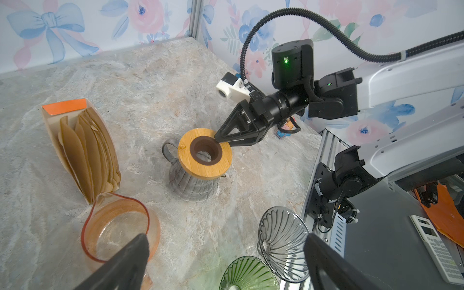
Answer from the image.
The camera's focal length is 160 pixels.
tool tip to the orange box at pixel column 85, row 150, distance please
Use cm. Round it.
28
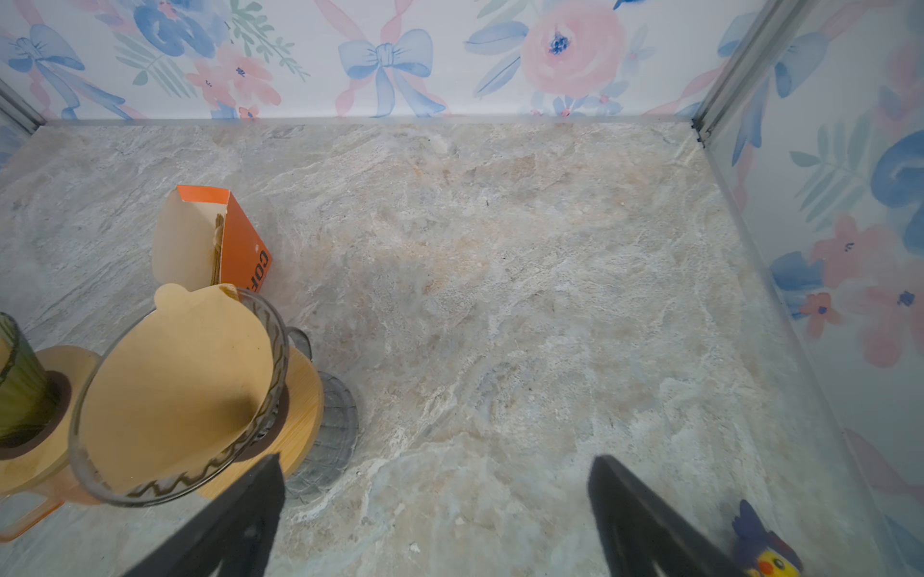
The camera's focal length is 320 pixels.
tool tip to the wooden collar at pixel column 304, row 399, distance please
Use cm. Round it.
17
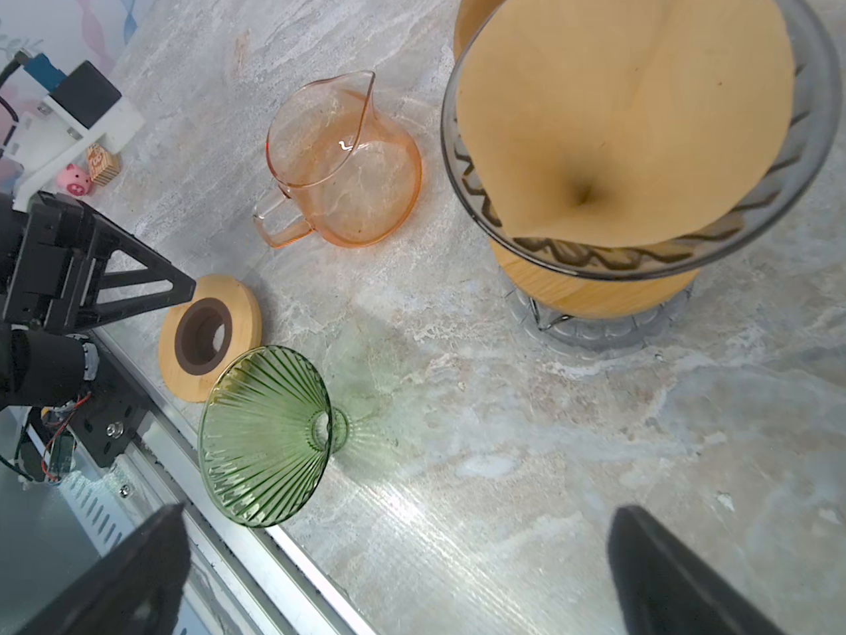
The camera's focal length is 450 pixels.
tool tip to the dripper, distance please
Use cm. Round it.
15
